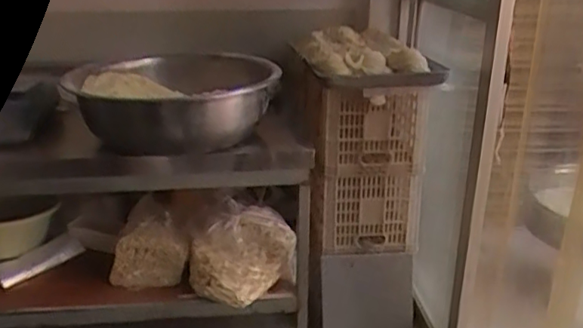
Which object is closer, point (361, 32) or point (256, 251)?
point (256, 251)

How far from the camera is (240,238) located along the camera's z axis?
1655 millimetres

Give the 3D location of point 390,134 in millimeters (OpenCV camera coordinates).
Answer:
(307, -91, 1787)

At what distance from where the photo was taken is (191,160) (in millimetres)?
1437

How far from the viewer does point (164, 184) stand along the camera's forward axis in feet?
4.866

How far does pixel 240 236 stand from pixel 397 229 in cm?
59.0

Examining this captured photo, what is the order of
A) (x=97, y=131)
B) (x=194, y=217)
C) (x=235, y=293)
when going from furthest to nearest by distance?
(x=194, y=217), (x=235, y=293), (x=97, y=131)

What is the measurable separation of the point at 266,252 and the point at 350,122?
0.462 meters

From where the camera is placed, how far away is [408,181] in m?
1.885

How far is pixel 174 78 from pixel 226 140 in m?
0.360

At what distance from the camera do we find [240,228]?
165.6cm

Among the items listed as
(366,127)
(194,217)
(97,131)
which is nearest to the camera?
(97,131)

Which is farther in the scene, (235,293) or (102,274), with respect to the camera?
(102,274)

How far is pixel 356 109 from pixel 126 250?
780mm

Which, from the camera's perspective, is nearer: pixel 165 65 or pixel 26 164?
pixel 26 164

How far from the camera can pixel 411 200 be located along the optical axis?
6.323ft

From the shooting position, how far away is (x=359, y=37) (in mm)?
1945

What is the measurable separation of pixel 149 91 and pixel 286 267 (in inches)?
24.54

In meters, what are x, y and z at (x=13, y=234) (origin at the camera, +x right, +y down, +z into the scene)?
(-0.846, 0.214, 1.766)

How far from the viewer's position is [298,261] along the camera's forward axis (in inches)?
67.88

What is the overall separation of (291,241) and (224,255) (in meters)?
0.212

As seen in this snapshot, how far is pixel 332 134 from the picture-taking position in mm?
1754

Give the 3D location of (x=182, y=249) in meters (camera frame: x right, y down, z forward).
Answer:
(-0.311, 0.243, 1.648)
